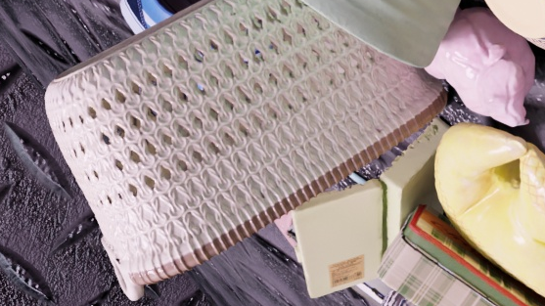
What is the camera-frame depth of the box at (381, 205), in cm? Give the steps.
Edges: (292, 227), (448, 127)
True span parallel to the image plane ≈ 14.6 cm
Span in the image = √((448 - 292)² + (227 - 127)²) = 185 px
Focal length ≈ 900 px
Depth = focal length · true span / span in the image = 900 · 14.6 / 185 = 71.0 cm
